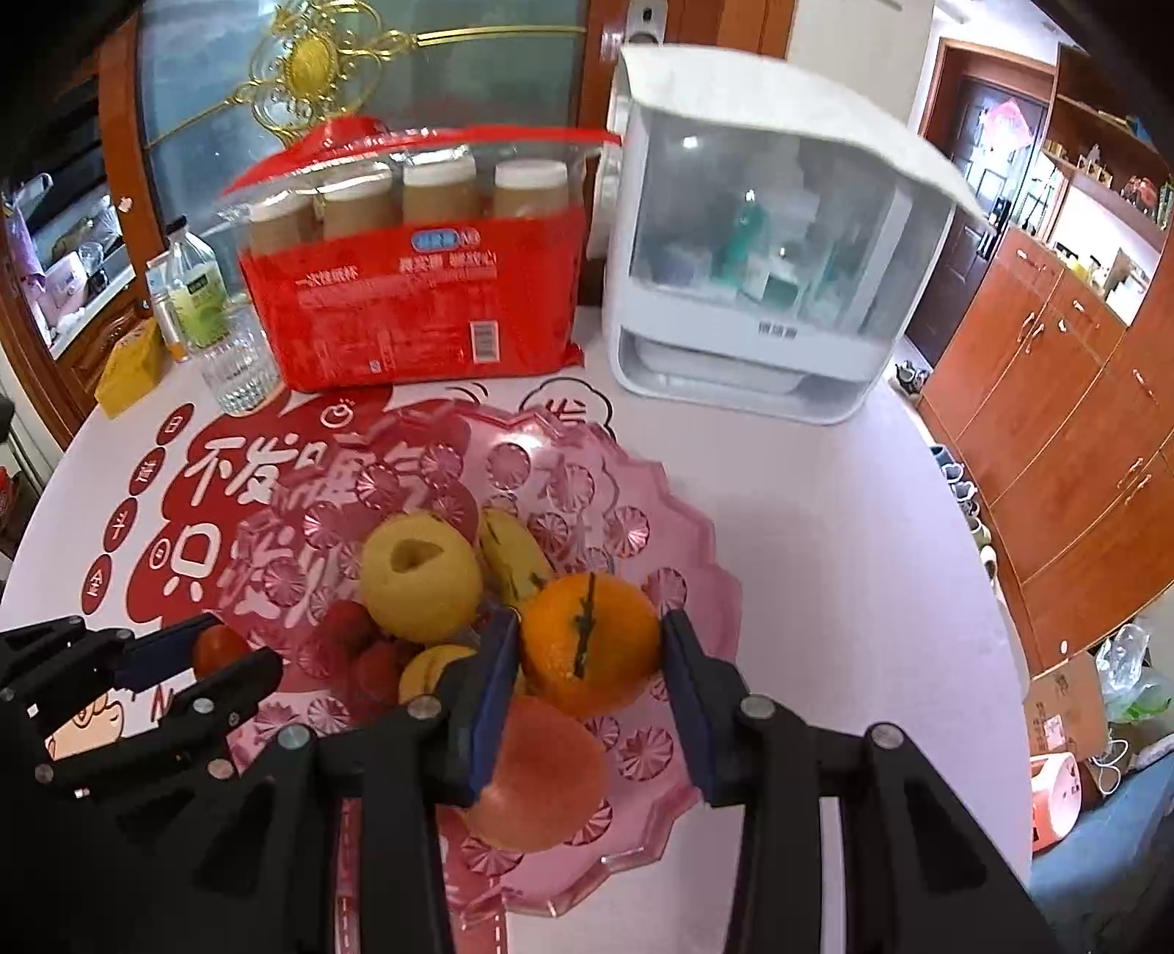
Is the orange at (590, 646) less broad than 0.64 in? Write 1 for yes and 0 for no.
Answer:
0
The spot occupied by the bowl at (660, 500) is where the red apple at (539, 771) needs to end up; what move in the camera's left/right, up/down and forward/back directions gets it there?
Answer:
2.2 in to the right, 3.8 in up and 4.1 in forward
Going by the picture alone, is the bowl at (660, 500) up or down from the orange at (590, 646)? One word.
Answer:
Up
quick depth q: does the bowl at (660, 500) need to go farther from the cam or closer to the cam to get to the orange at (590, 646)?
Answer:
Closer
